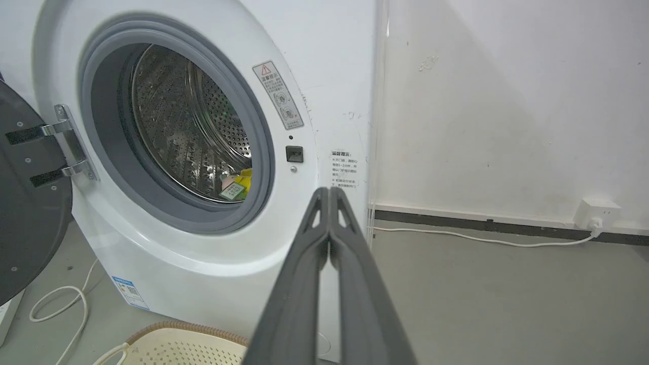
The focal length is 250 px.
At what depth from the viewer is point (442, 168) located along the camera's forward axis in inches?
31.16

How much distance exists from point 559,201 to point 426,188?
0.393 meters

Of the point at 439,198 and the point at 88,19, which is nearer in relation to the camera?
the point at 88,19

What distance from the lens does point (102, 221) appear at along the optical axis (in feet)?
1.569

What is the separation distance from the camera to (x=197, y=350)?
1.527 ft

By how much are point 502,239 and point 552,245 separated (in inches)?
5.68

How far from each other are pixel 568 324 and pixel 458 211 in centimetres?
39.0

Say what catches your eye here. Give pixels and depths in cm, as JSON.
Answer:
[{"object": "socket", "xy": [600, 210], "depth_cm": 70.4}]

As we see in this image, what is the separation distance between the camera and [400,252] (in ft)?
2.596

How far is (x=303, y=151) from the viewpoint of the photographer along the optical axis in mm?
316

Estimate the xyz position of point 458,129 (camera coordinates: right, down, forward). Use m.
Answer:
(0.401, -0.150, 0.730)

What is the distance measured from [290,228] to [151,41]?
0.305 m

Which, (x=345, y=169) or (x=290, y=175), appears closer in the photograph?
(x=345, y=169)

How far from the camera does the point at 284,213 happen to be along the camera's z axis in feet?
1.221

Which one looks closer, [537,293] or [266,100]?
[266,100]

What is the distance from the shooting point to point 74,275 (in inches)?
30.12

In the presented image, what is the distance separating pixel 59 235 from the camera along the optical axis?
1.385 feet

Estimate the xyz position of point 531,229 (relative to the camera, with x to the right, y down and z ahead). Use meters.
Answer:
(0.675, 0.162, 0.783)
